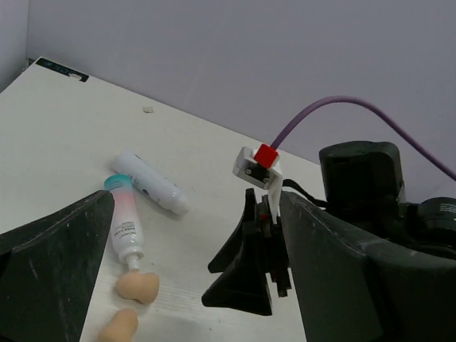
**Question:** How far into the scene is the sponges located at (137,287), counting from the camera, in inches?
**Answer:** 15.8 inches

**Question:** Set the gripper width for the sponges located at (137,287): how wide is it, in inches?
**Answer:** 1.4 inches

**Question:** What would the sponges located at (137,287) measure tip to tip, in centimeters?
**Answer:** 5.7 centimeters

